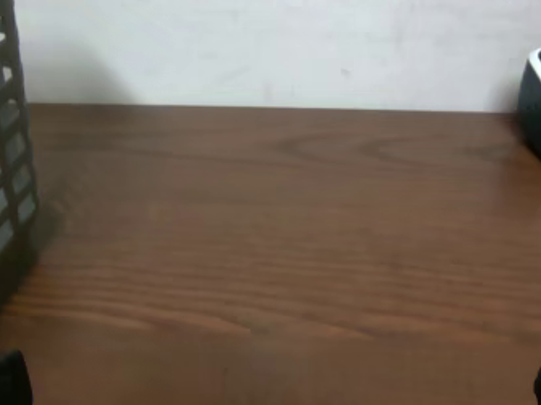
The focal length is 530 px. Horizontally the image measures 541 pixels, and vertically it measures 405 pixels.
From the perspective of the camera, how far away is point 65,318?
334mm

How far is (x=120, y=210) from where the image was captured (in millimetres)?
438

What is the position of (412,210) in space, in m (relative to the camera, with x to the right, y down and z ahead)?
(0.117, 0.007, 0.431)

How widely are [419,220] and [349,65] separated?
0.23m

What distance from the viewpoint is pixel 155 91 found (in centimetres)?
61.3

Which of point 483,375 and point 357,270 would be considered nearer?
point 483,375

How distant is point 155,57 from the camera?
1.938 ft

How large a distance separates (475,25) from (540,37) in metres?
0.07

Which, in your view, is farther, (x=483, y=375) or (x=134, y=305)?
(x=134, y=305)

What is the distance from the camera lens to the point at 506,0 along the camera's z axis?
52.8cm

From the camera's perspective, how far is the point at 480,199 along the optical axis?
0.44 metres

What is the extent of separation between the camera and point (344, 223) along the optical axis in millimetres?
417

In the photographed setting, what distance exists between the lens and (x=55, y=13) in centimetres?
57.4

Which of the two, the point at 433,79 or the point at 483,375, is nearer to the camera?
the point at 483,375

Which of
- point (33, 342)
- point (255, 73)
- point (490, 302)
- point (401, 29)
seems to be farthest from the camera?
point (255, 73)

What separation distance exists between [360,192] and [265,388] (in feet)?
0.70

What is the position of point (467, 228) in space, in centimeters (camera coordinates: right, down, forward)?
(15.4, 2.0, 40.8)

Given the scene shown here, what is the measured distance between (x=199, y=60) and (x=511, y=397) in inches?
18.02

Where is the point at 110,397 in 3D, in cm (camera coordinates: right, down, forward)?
(-8.6, 10.5, 28.4)

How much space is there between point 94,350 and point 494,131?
449 mm

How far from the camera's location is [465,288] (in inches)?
13.83

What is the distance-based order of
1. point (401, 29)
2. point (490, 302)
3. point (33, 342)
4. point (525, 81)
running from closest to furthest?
point (33, 342)
point (490, 302)
point (525, 81)
point (401, 29)

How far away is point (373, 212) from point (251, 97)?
245 mm
